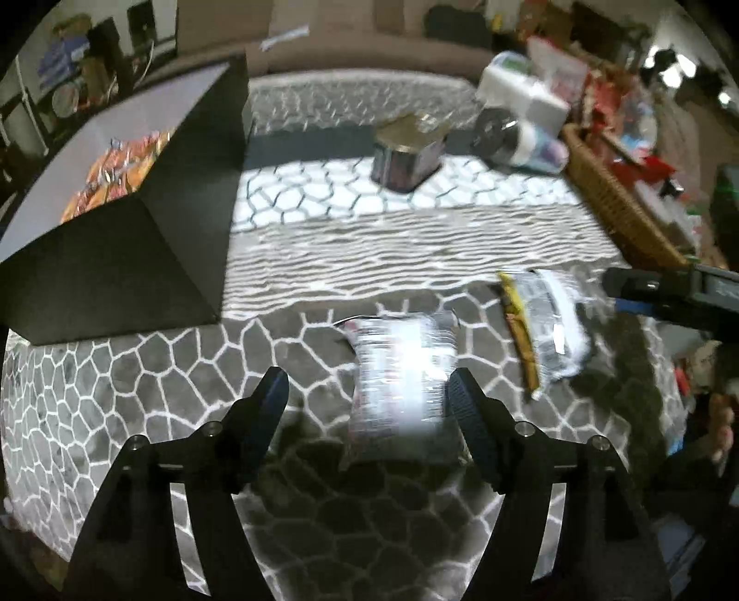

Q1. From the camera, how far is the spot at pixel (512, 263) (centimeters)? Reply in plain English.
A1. Looks like 23.3 cm.

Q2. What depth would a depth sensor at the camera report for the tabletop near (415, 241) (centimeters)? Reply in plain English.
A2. About 23.5 cm.

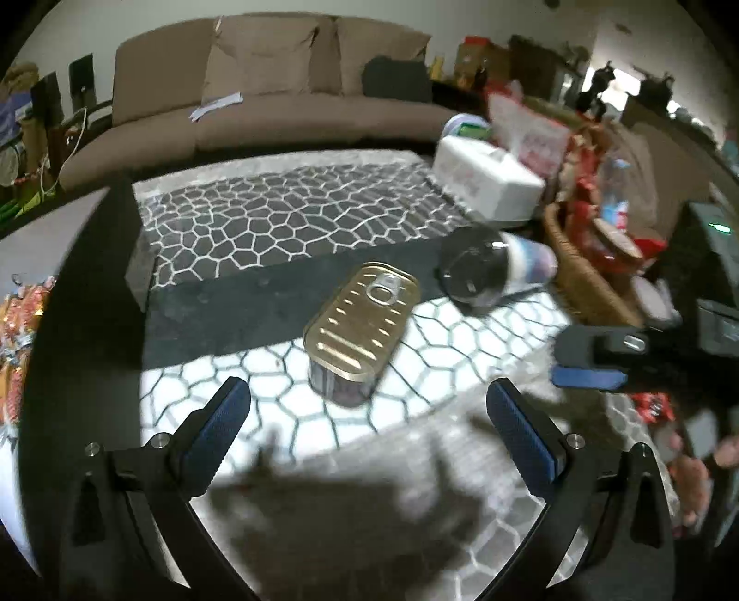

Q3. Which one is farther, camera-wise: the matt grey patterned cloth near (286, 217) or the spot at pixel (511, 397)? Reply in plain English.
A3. The matt grey patterned cloth near (286, 217) is further.

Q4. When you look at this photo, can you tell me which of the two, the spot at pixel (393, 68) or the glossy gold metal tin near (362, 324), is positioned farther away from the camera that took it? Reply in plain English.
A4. The spot at pixel (393, 68) sits farther back.

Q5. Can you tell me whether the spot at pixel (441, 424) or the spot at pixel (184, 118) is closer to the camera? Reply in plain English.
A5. That's the spot at pixel (441, 424).

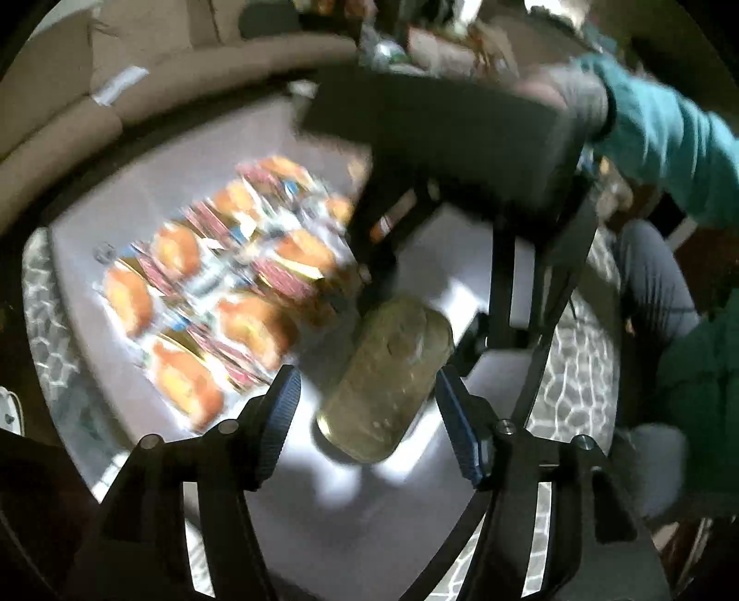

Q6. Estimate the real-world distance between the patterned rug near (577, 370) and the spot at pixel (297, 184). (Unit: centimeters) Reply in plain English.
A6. Around 39.4 cm, point to point.

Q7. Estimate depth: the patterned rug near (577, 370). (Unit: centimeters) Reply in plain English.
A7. It's roughly 27.5 cm from the lens.

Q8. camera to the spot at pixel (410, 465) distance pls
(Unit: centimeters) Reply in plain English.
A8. I'd say 19.3 cm.

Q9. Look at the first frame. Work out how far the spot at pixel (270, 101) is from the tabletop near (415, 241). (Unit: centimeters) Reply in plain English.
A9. Straight line: 38.7 cm.

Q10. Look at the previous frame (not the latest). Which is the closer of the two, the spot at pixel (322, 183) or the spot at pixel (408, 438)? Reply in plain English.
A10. That's the spot at pixel (408, 438).

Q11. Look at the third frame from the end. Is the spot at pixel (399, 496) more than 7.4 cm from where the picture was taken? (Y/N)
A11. Y.

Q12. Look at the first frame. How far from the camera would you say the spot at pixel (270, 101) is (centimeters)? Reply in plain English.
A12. The spot at pixel (270, 101) sits about 38.5 cm away.

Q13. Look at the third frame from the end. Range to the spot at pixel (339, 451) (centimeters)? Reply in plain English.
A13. I'd estimate 14.9 cm.

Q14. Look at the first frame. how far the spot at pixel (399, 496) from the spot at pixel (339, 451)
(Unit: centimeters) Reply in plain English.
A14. approx 4.6 cm

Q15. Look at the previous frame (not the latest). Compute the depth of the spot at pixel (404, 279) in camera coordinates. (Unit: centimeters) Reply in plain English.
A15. It's 21.0 cm away.

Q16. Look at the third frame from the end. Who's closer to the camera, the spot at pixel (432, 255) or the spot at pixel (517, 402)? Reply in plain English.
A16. The spot at pixel (517, 402), I think.

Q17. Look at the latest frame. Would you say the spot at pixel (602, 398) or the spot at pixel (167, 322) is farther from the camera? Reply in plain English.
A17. Probably the spot at pixel (602, 398).

